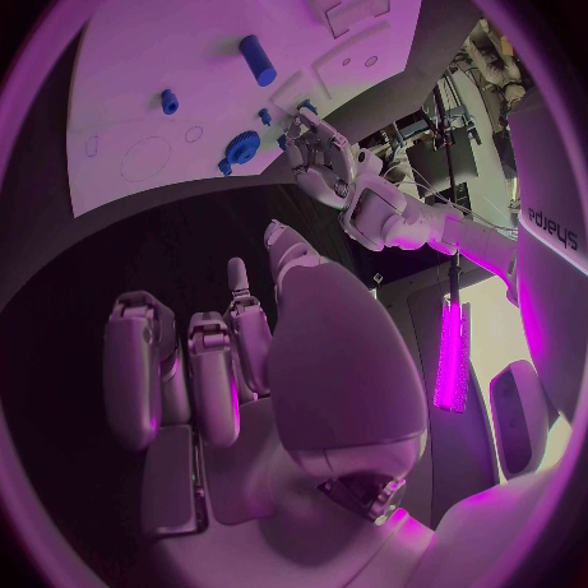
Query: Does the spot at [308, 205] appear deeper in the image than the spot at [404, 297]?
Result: no
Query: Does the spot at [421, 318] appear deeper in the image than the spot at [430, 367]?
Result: yes
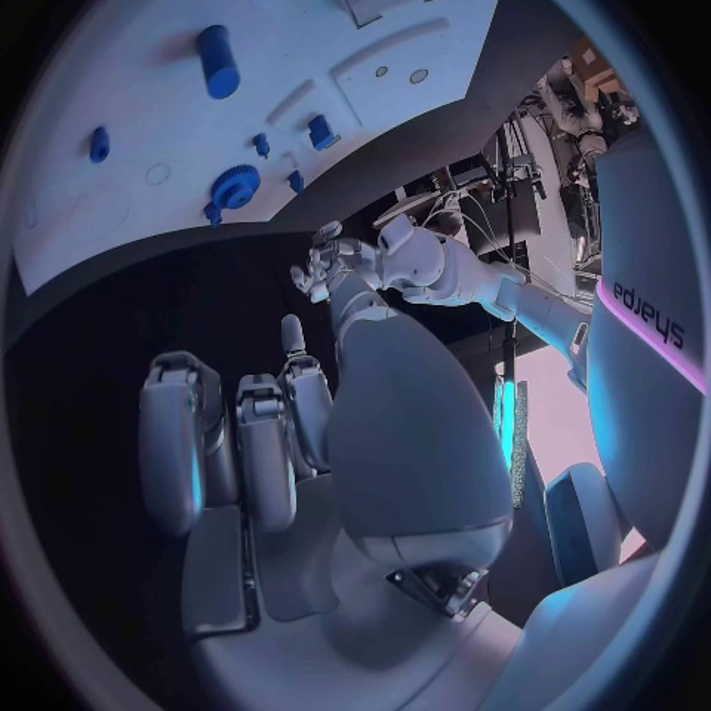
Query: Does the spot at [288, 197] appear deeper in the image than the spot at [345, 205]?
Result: no
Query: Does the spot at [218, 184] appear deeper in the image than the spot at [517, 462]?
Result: no
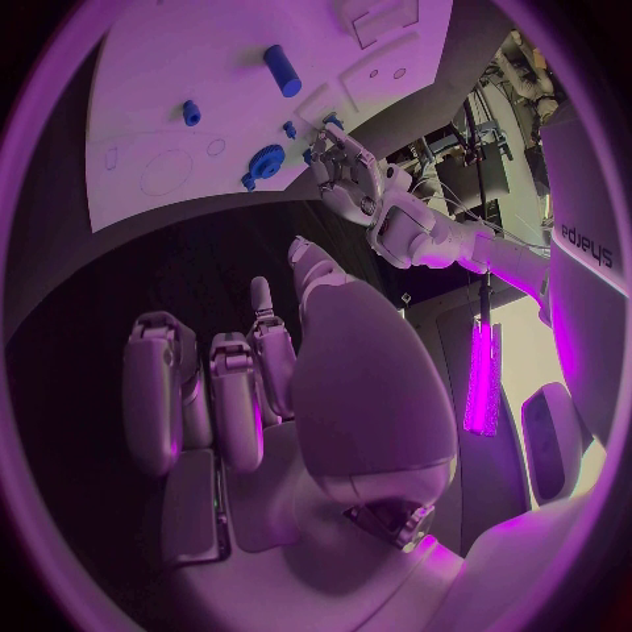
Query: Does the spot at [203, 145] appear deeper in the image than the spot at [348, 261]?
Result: no
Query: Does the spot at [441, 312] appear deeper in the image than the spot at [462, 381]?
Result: yes
